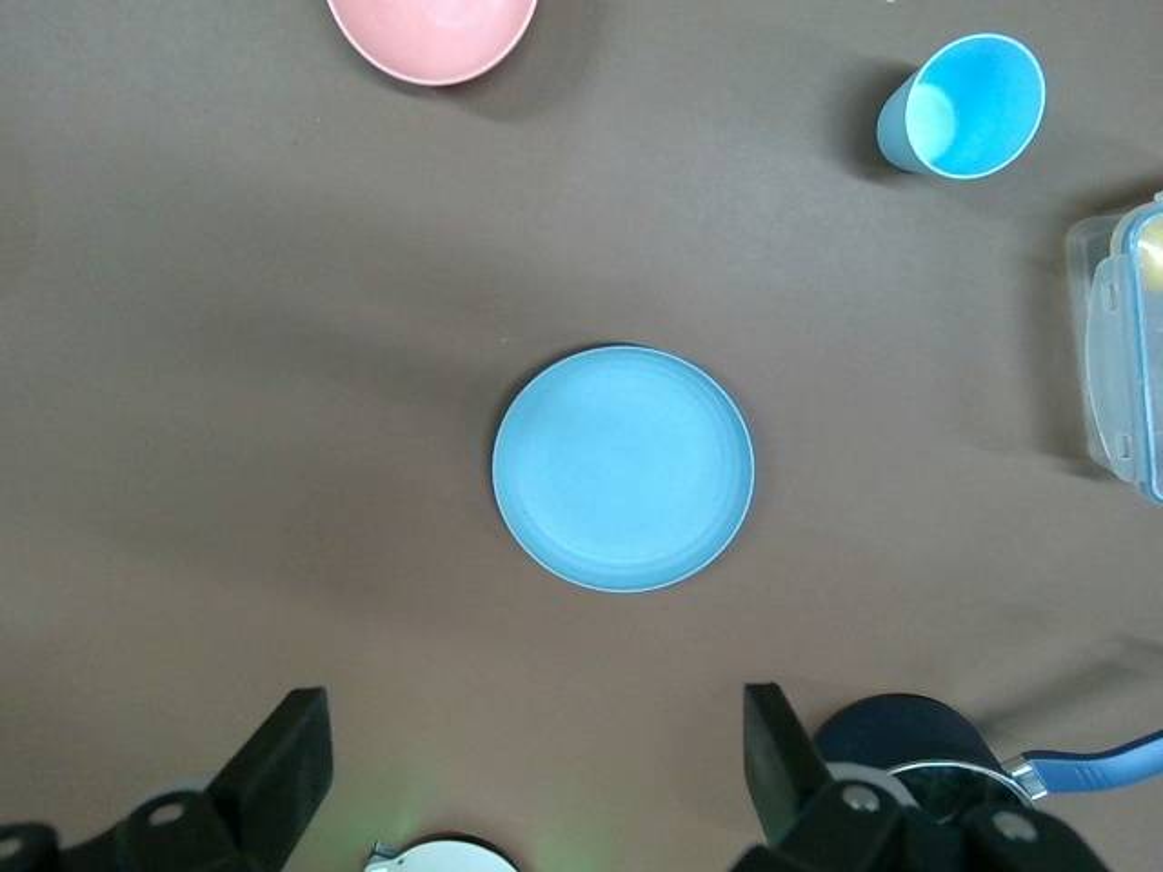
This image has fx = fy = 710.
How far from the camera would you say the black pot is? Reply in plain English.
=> Maybe 21.8 inches.
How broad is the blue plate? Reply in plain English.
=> I'd say 8.0 inches.
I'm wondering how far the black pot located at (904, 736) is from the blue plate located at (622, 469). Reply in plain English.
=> They're about 12.2 inches apart.
